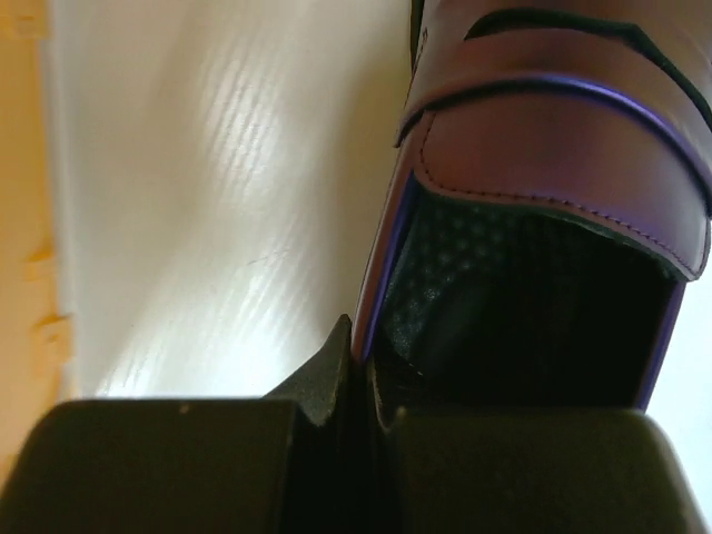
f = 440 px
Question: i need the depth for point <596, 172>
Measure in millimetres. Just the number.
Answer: 94

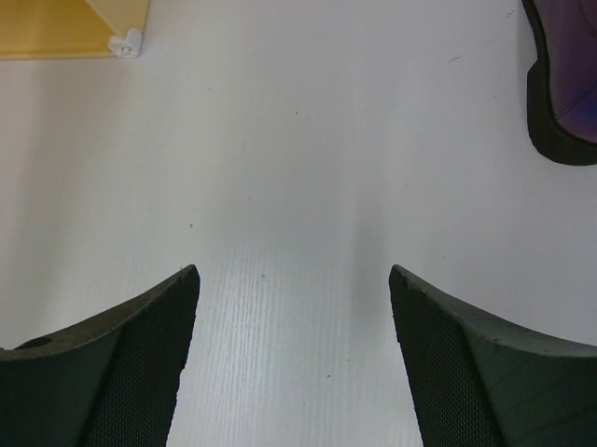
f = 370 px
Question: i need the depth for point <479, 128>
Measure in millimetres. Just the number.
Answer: 308

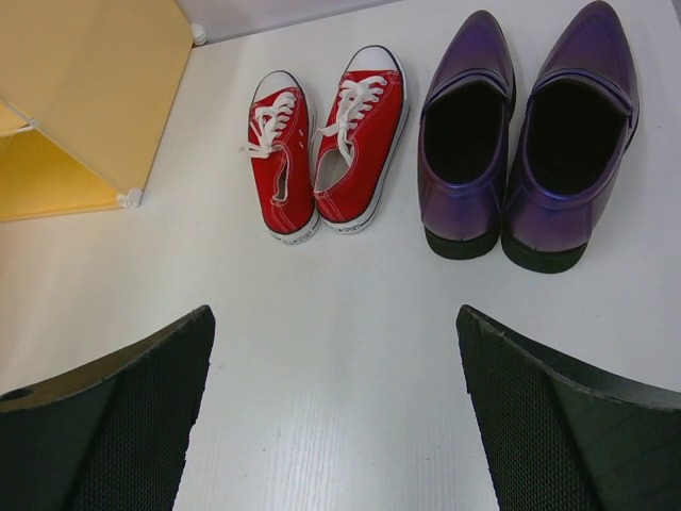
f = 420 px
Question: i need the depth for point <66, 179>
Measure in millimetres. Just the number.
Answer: 650

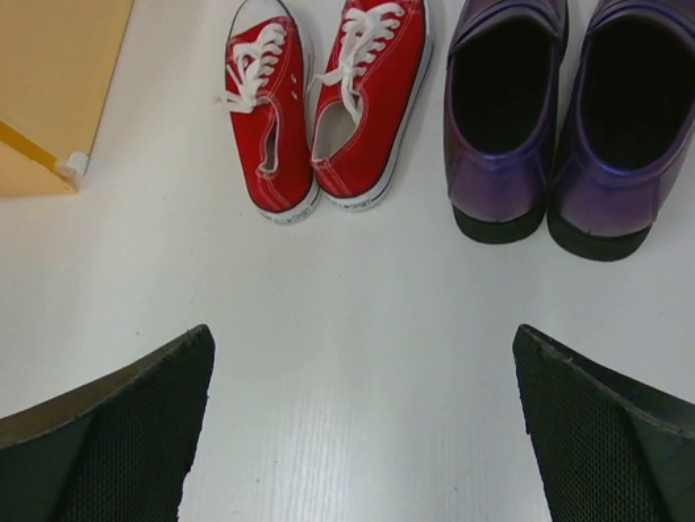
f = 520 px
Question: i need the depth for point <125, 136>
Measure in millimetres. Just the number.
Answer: 568

